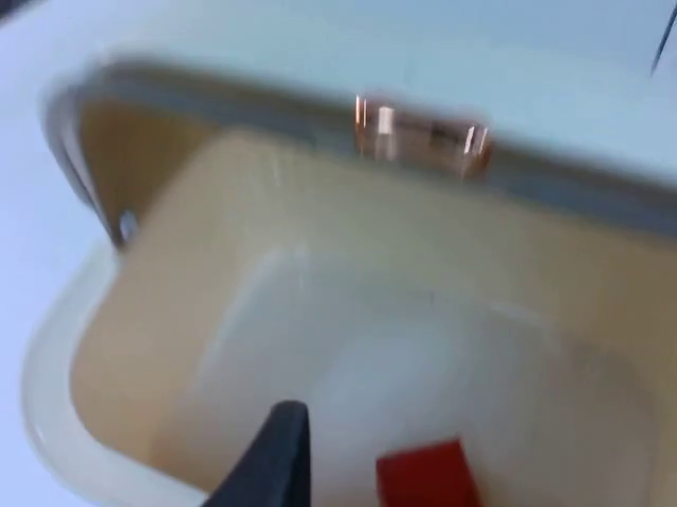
[request] Which of the copper-coloured latch or the red block at 431,475 leaves more empty space between itself and the top of the image? Return JSON.
[reply] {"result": "the red block"}
[request] After exchanging the positions of the copper-coloured latch and the red block at 431,475, would the camera see the red block at 431,475 as the nearer of the two? Return JSON.
[reply] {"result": "yes"}
